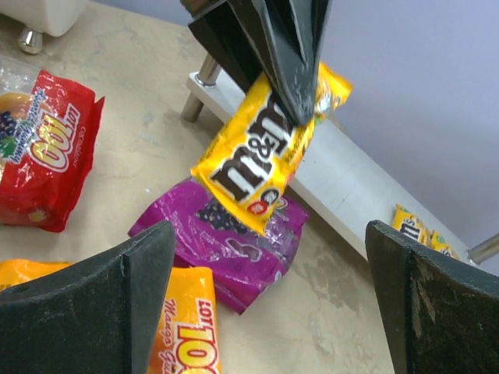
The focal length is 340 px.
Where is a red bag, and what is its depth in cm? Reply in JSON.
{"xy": [18, 114], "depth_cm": 26.2}
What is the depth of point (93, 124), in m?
0.32
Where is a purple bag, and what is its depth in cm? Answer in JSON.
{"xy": [247, 259], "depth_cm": 32.5}
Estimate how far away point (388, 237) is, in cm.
12.1
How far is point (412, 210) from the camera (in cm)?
52.8
